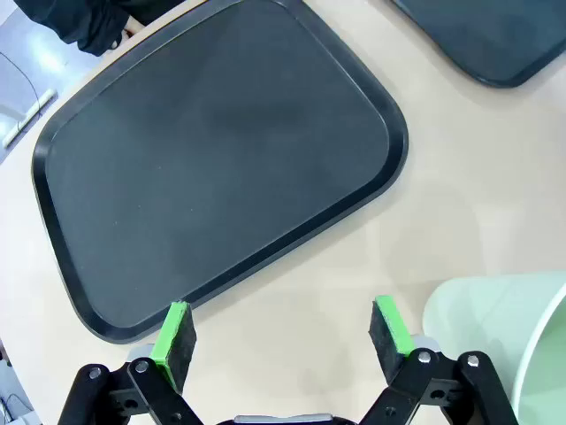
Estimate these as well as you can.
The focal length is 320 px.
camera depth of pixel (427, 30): 263 mm
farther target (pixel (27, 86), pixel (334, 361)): Pixel (27, 86)
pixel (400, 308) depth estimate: 242 mm
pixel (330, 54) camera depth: 270 mm
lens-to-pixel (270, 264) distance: 258 mm
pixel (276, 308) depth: 253 mm
